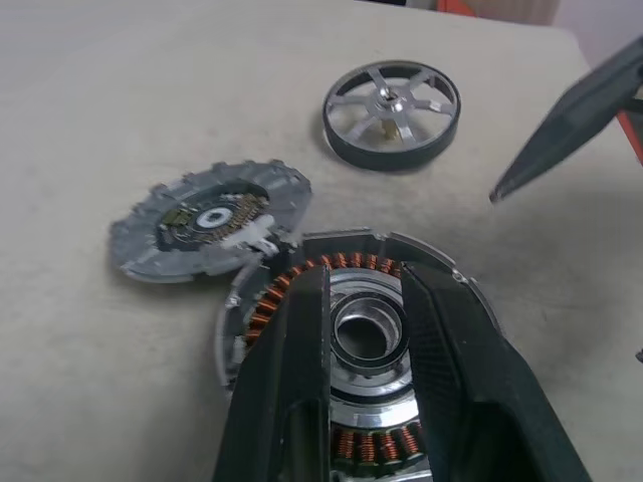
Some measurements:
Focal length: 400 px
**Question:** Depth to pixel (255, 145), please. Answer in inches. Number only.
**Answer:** 8.9

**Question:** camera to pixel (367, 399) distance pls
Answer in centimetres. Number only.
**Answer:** 11.0

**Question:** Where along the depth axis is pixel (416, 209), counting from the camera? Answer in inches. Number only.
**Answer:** 7.6

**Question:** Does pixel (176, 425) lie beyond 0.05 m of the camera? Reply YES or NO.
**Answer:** YES

